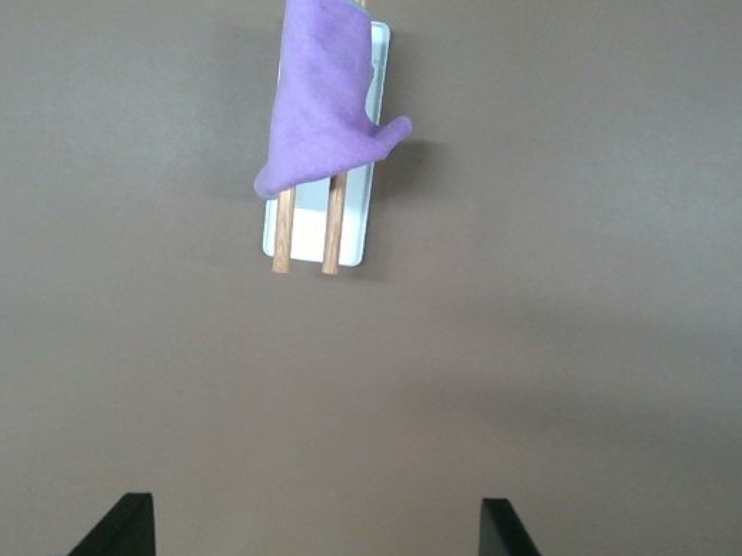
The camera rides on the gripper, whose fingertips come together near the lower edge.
Q1. Calculate the tool-frame translation, excluding approach, that aligns the gripper with the towel @ (315, 96). Answer in millimetres. Use a full sentence.
A1. The end effector points straight at the towel @ (315, 96) after shifting 19 mm to the left and 210 mm up.

Q2. To point directly at the rack @ (283, 233), which way does the arm need to shift in the wrist camera view, upward or downward? Use a full sentence.
A2. The gripper, to aim squarely at the rack @ (283, 233), must move in the image up.

Q3. Along the tool's pointing axis, how far past the tip is the towel @ (315, 96)? Answer in millimetres. Use a full sentence.
A3. Along the tool axis, the towel @ (315, 96) sits beyond the tool tip by 277 mm.

Q4. Determine the axial distance between the fingertips and the rack @ (283, 233). Answer in millimetres. Use a full sentence.
A4. In the pointing direction, the distance still to close between the jaws and the rack @ (283, 233) is 307 mm.

Q5. How far left or right of the fingertips is the rack @ (283, 233)? Answer in millimetres. Use a full sentence.
A5. The left/right gap between the gripper fingers and the rack @ (283, 233) measures 48 mm to the left.

